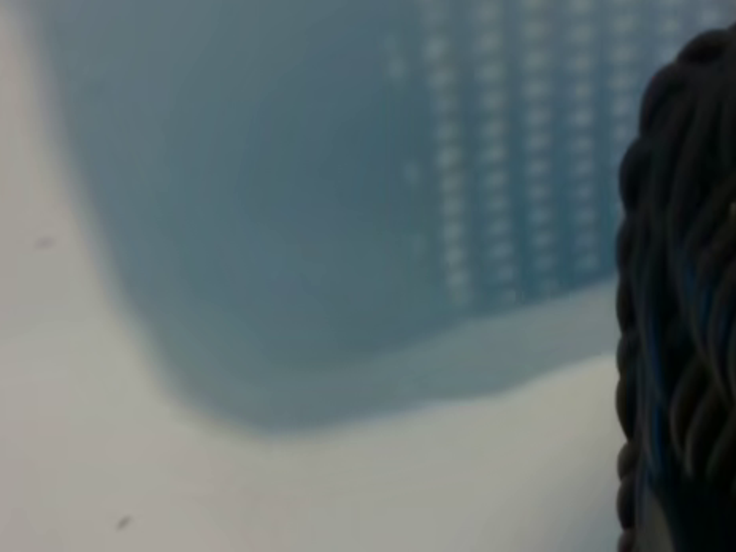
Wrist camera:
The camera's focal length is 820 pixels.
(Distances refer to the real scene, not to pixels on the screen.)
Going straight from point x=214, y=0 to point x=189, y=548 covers 14.0 cm.
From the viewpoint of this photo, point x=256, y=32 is 15.1 cm away.
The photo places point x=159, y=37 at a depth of 14.6 cm.
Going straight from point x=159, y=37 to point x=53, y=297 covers 5.7 cm.
